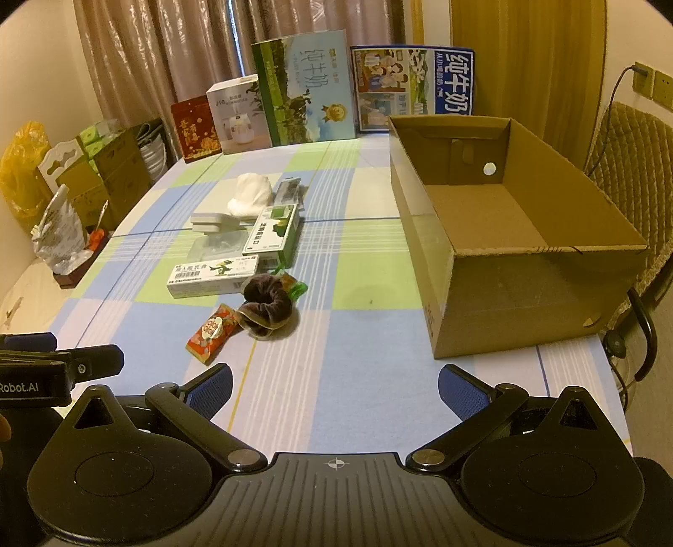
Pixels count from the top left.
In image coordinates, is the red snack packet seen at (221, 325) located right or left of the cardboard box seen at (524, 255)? left
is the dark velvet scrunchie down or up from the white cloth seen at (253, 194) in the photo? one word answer down
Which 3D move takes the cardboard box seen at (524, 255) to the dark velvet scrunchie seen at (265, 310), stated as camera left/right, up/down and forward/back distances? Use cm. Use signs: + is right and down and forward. -20.1, 4.4, 12.0
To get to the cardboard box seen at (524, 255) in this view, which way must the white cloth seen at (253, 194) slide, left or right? right
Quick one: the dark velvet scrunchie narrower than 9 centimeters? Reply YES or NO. YES
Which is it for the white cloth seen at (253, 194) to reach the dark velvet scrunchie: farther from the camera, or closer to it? closer
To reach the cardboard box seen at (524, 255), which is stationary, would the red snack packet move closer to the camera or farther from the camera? closer
